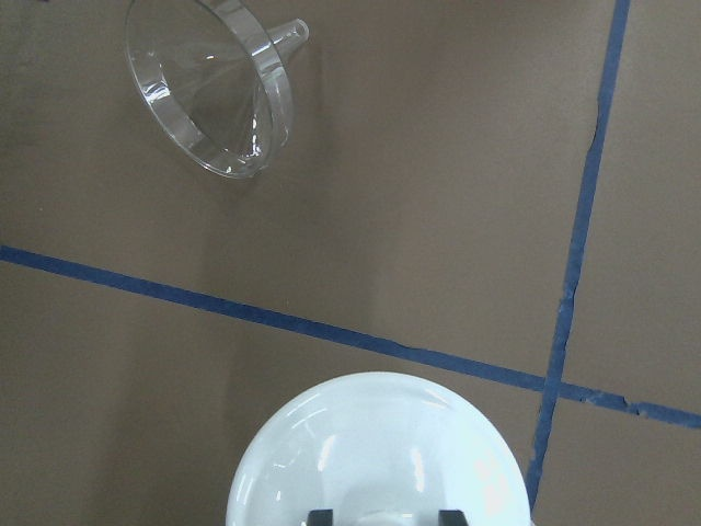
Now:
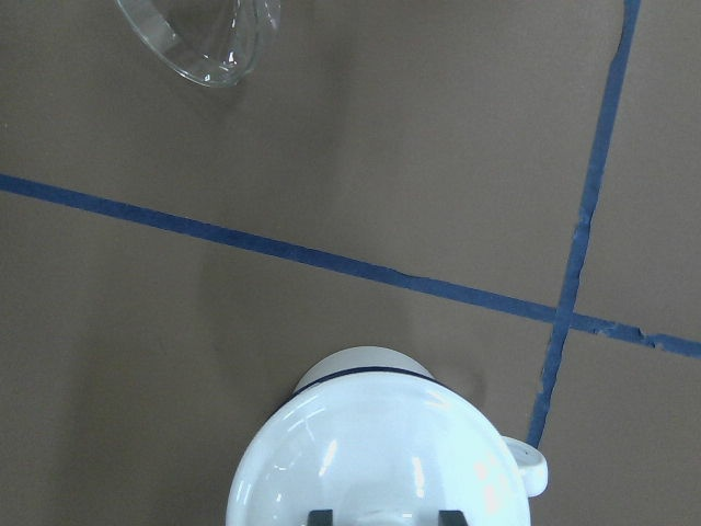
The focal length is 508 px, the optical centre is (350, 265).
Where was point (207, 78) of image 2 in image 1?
[228, 170]
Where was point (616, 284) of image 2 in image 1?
[600, 355]
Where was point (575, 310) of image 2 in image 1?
[563, 380]
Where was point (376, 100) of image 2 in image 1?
[376, 187]
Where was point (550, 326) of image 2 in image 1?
[540, 394]
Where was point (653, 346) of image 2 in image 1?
[637, 414]
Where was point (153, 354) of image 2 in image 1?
[169, 421]
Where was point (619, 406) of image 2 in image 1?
[608, 471]
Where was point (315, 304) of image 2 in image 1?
[321, 373]
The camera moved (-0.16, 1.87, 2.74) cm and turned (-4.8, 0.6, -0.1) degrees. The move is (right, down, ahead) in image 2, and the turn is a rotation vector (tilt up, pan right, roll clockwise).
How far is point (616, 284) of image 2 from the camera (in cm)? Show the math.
In image 1: (600, 355)
Lens distortion: small
Corrected for the turn = (600, 355) rotated by (4.8, -0.6, 0.1) degrees = (591, 312)
Parallax in y = 312 - 284 = 28 px
Pixels from centre = 312 - 265 = 47 px
Depth = (focal length * move down - pixels from centre * move ahead) / parallax = (508 * 1.87 - 47 * 2.74) / 28 = (949.96 - 128.78) / 28 = 821.18 / 28 = 29.3 cm
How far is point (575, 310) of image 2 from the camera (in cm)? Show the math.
In image 1: (563, 380)
Lens distortion: small
Corrected for the turn = (563, 380) rotated by (4.8, -0.6, 0.1) degrees = (553, 336)
Parallax in y = 336 - 310 = 26 px
Pixels from centre = 336 - 265 = 71 px
Depth = (focal length * move down - pixels from centre * move ahead) / parallax = (508 * 1.87 - 71 * 2.74) / 26 = (949.96 - 194.54) / 26 = 755.42 / 26 = 29.1 cm
